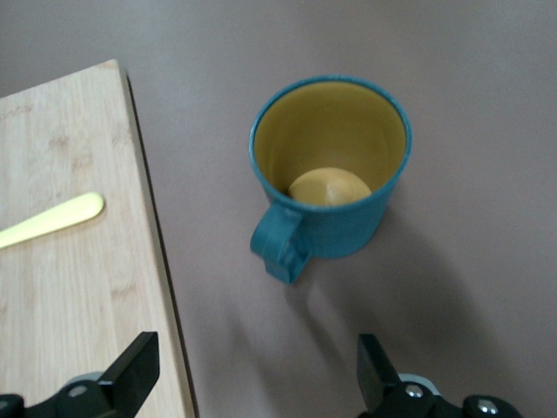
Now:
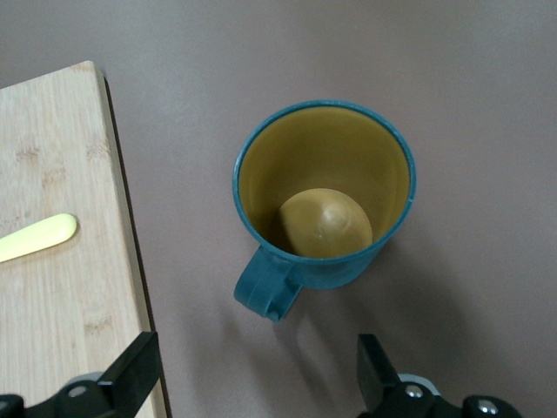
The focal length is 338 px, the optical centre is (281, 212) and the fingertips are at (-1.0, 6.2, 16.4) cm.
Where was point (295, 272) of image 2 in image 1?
[304, 232]
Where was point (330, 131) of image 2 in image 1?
[334, 106]
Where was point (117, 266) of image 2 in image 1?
[140, 239]
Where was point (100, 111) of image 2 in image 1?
[124, 103]
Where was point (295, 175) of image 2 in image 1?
[303, 153]
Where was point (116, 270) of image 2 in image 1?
[139, 242]
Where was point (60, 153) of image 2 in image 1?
[88, 141]
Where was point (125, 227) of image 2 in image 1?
[147, 206]
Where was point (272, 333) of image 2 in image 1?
[283, 300]
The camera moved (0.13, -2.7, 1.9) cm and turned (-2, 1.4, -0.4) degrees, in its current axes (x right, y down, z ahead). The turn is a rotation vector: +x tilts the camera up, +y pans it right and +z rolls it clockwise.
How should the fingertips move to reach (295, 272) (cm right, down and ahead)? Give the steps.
In image 1: (304, 232)
Lens distortion: small
With the camera's turn undone = (304, 232) rotated by (2, -1.4, 0.4) degrees = (296, 220)
Parallax in y = 220 - 272 = -52 px
Pixels from centre = 220 - 212 = 8 px
Depth = (focal length * move down - pixels from centre * move ahead) / parallax = (338 * (-2.7) - 8 * 1.9) / (-52) = (-912.6 - 15.2) / (-52) = -927.8 / (-52) = 17.8 cm
Right of the camera = (x - centre x) * depth / focal length = (295 - 281) * 17.8 / 338 = 0.7 cm
Down from the camera = (y - centre y) * depth / focal length = (272 - 212) * 17.8 / 338 = 3.2 cm
From the fingertips = (right, down, depth) - fingertips = (0.7, 3.2, 17.8) - (-1.0, 6.2, 16.4) = (1.7, -3.0, 1.4) cm
Is that point where the fingertips would close? no
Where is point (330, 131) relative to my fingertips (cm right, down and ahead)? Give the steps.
In image 1: (334, 106)
Lens distortion: small
With the camera's turn undone = (334, 106) rotated by (2, -1.4, 0.4) degrees = (327, 94)
Parallax in y = 94 - 131 = -37 px
Pixels from centre = 94 - 212 = -118 px
Depth = (focal length * move down - pixels from centre * move ahead) / parallax = (338 * (-2.7) - (-118) * 1.9) / (-37) = (-912.6 - (-224.2)) / (-37) = -688.4 / (-37) = 18.6 cm
Right of the camera = (x - centre x) * depth / focal length = (330 - 281) * 18.6 / 338 = 2.7 cm
Down from the camera = (y - centre y) * depth / focal length = (131 - 212) * 18.6 / 338 = -4.5 cm
From the fingertips = (right, down, depth) - fingertips = (2.7, -4.5, 18.6) - (-1.0, 6.2, 16.4) = (3.7, -10.7, 2.2) cm
Is that point where the fingertips would close? no
